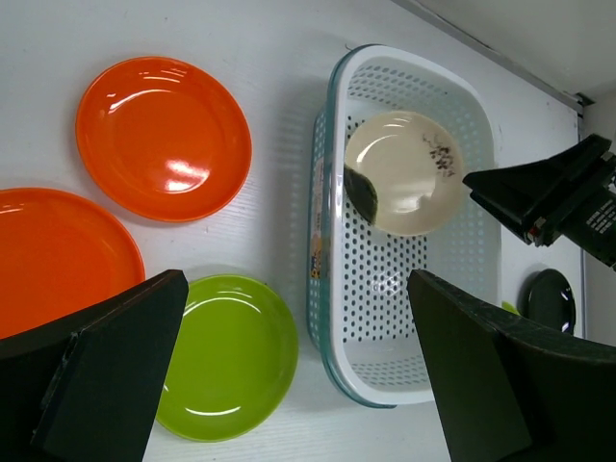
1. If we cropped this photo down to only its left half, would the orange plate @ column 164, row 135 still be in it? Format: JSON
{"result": "yes"}
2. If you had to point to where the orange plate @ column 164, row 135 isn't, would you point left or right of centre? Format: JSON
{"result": "right"}
